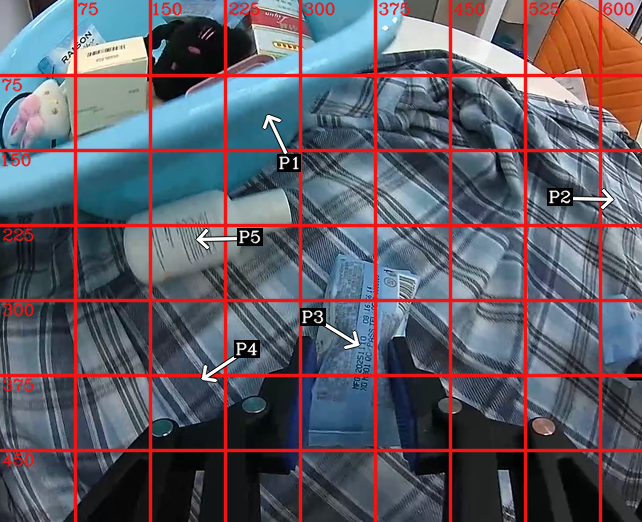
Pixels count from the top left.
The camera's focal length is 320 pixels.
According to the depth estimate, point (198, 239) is one hundred forty-five millimetres from the camera.
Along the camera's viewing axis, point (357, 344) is one hundred fourteen millimetres out.
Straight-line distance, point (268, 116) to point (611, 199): three hundred nine millimetres.
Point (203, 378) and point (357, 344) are eighty-three millimetres apart.
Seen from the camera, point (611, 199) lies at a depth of one hundred ninety-seven millimetres.
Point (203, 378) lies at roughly one hundred forty-two millimetres from the camera.
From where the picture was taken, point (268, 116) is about ninety millimetres away.
